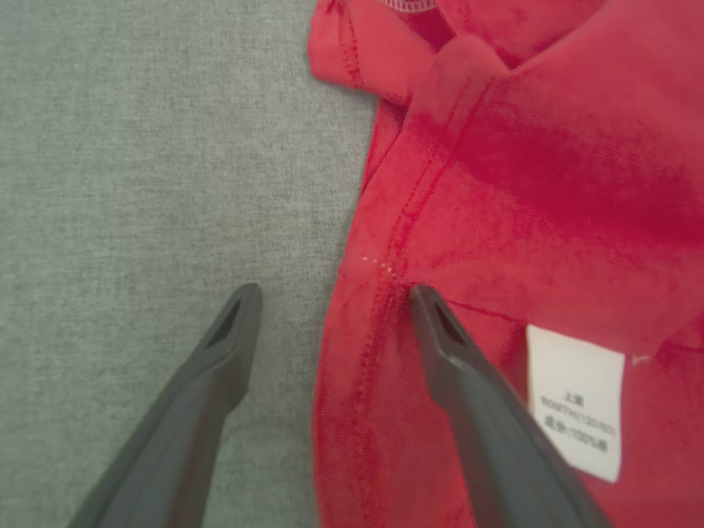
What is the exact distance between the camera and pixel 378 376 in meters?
0.102

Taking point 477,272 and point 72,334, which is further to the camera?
point 477,272

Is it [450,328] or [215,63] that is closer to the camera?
[450,328]

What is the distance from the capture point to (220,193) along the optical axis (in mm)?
106

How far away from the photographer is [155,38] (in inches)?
4.62

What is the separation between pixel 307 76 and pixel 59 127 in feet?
0.255

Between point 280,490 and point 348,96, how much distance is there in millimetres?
121

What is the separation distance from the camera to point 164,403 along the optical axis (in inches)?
2.58

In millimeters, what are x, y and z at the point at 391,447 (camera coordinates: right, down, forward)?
(11, 49, 97)

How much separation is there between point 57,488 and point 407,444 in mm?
87

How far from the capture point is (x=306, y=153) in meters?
0.116

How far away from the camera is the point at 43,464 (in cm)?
7.7

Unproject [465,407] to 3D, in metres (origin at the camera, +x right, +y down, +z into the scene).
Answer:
(0.023, 0.029, 0.076)

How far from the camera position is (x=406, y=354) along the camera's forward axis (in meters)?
0.107

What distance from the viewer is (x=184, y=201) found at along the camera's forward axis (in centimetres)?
10.3

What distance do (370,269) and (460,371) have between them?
0.134ft

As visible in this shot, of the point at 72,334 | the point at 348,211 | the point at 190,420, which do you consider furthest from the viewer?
the point at 348,211
